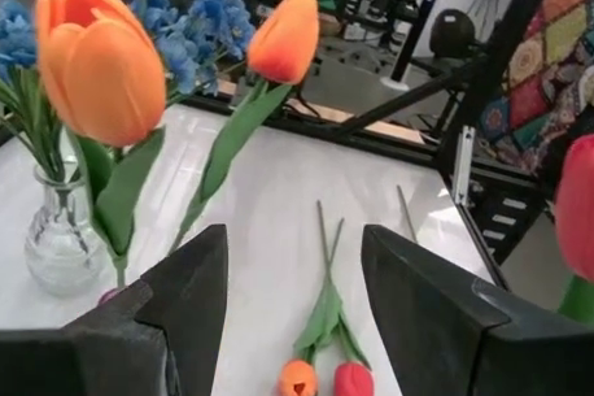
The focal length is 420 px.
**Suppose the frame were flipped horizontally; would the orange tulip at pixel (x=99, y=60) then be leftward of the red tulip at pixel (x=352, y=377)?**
no

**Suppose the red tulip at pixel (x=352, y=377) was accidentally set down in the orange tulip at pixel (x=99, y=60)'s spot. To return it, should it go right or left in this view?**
right

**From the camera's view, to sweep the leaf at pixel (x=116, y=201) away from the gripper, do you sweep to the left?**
yes

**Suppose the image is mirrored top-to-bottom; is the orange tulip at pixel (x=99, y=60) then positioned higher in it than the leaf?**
no

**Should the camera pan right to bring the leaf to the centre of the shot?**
no

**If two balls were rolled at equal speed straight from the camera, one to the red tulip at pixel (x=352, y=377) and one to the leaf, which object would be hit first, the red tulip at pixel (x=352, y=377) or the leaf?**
the leaf

